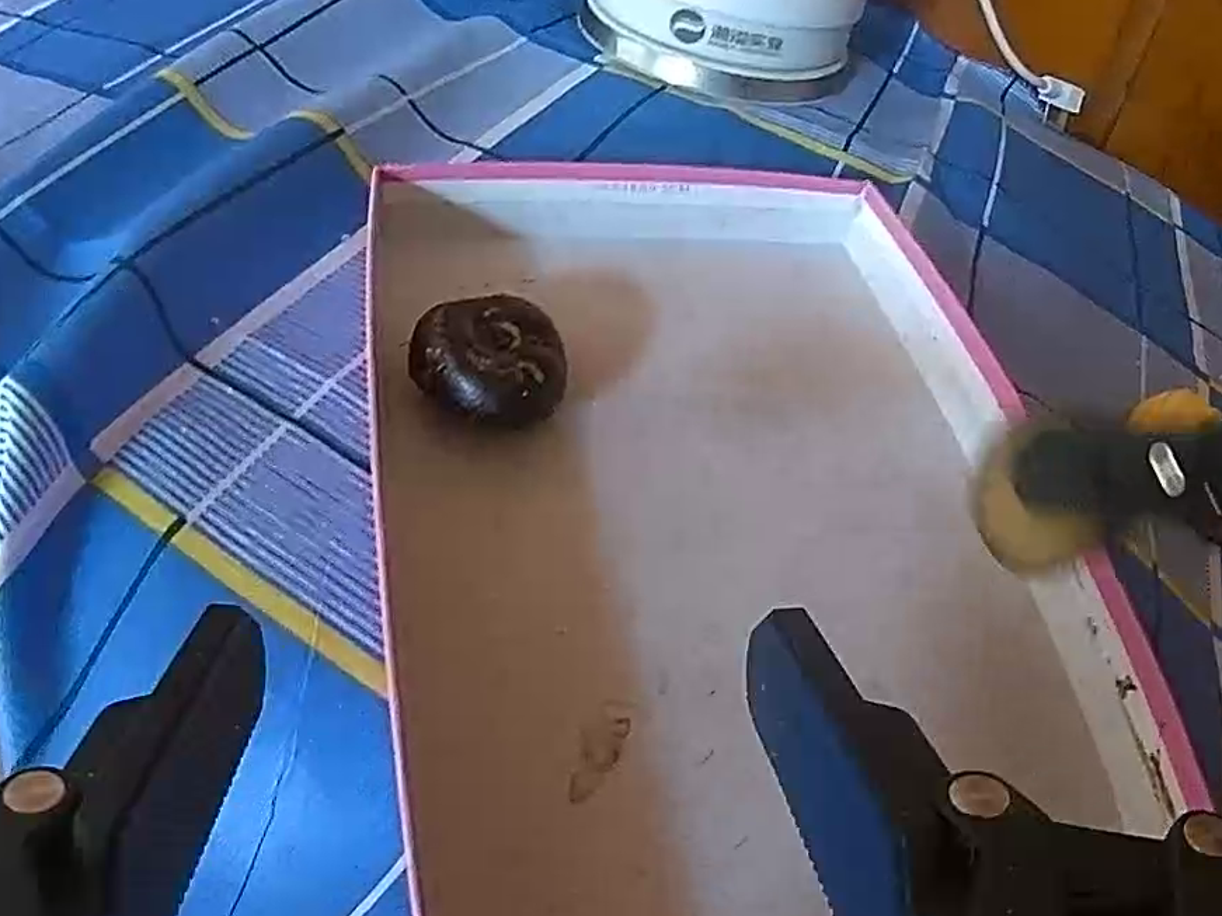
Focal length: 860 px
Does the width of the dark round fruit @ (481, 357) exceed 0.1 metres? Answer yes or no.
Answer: no
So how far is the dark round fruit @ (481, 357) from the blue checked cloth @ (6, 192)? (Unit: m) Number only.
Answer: 0.201
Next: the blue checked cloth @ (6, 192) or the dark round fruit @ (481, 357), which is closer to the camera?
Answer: dark round fruit
